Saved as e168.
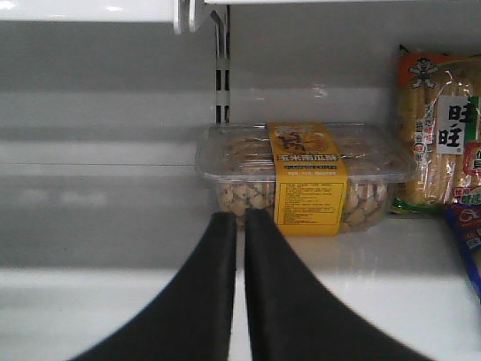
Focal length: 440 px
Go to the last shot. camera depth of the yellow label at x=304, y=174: 452 millimetres.
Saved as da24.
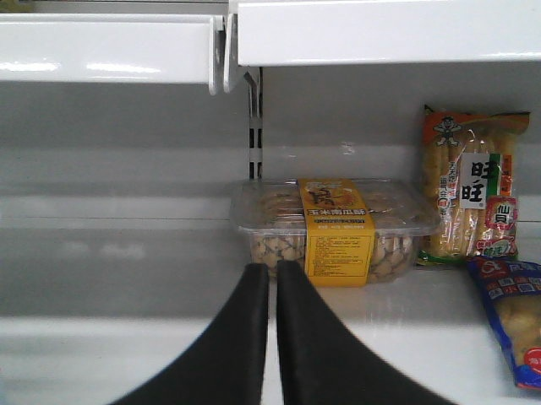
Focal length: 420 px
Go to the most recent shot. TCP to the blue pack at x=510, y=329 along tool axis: 220 millimetres.
